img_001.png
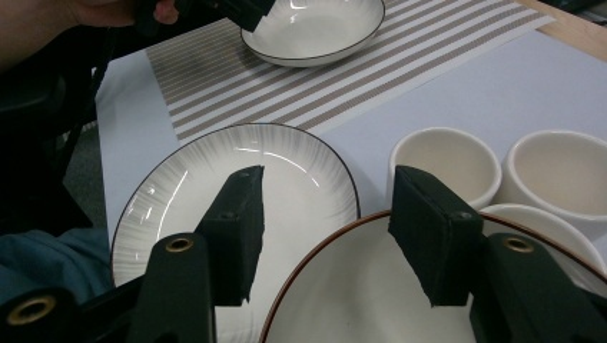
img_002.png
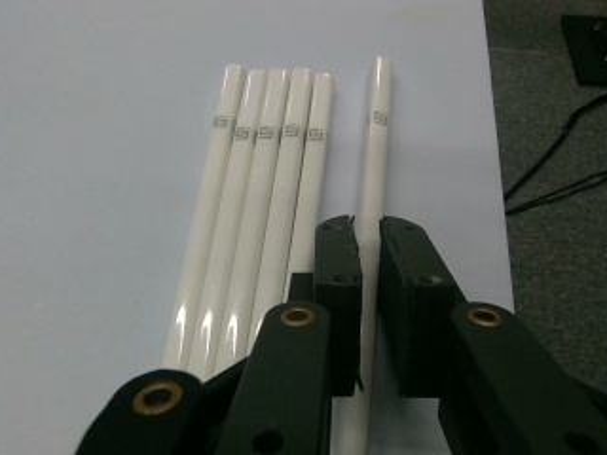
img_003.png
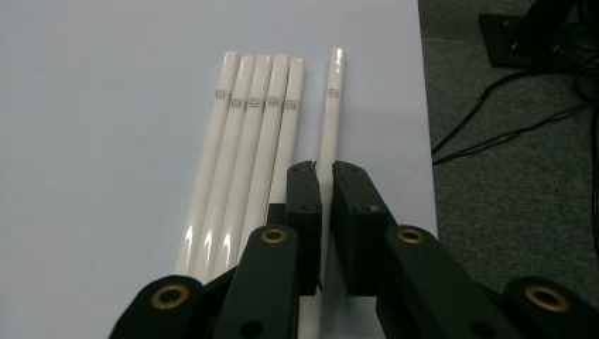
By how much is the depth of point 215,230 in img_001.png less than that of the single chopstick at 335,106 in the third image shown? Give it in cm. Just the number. 6.4
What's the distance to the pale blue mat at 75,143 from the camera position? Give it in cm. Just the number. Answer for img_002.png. 14.9
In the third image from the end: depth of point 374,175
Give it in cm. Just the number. 27.0
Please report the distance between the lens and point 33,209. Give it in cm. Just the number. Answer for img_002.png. 13.6
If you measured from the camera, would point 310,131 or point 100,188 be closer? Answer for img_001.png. point 310,131
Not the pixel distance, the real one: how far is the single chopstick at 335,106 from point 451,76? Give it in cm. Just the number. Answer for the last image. 113.1
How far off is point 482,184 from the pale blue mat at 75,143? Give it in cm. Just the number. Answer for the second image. 13.9
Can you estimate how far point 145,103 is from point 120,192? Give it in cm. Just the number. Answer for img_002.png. 4.0
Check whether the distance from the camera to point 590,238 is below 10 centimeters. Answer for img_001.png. No
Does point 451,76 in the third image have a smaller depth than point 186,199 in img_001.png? No
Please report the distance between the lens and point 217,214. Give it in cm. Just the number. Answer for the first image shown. 7.4
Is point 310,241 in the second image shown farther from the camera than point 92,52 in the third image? No
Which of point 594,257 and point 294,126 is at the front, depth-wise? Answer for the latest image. point 294,126
